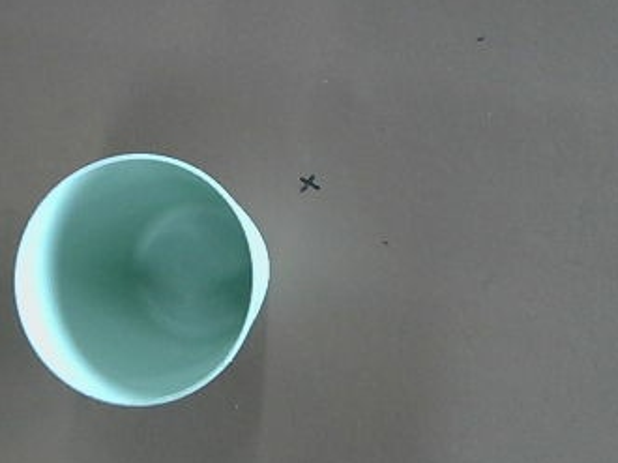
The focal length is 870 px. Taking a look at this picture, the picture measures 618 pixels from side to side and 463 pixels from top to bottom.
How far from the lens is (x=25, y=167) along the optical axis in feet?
1.151

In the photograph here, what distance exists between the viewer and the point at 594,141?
325 millimetres

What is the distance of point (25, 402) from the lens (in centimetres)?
35.1

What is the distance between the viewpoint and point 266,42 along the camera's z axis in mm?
339

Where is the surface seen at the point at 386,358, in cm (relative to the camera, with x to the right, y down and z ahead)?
(3.0, 4.9, 33.3)

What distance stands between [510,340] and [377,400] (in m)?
0.055

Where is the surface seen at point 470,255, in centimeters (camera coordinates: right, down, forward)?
(6.1, 0.9, 33.0)

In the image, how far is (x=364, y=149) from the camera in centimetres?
33.5

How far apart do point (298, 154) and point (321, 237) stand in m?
0.033

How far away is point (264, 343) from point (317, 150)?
0.078 meters

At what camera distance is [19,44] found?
35.1cm

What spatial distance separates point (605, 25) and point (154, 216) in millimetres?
184

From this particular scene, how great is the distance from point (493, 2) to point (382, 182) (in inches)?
3.12

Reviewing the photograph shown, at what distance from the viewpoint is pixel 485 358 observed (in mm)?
329

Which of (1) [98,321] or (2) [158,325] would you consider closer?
(1) [98,321]

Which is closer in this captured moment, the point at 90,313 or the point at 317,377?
the point at 90,313

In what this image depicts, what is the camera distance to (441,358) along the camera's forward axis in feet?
1.087

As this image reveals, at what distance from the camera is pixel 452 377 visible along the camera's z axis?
0.331 metres

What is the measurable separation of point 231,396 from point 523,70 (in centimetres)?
16.8

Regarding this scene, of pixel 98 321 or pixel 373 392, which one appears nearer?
pixel 98 321

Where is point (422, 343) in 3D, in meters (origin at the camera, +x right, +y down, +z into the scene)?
(0.043, 0.043, 0.332)
